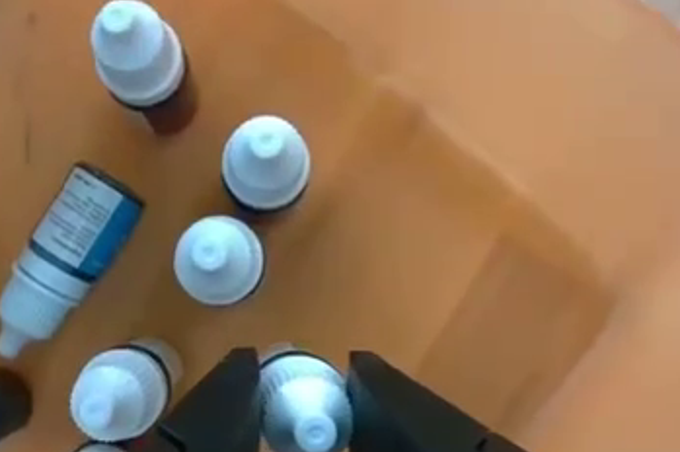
<question>Tell me how far into the scene the bottle at <302, 402> sits, measured from the camera. I need it in centimetres. Round it.</question>
<answer>approximately 9 cm</answer>
<question>Say the move that gets the fingers lined up with the translucent orange rectangular tray at <484, 172>. I need it in centimetres. Round it.</question>
<answer>right: 5 cm, then up: 3 cm</answer>
<question>What forward distance along the gripper's pointing direction separates the fingertips from the translucent orange rectangular tray at <484, 172>, in centimetres? Round it.</question>
<answer>approximately 6 cm</answer>
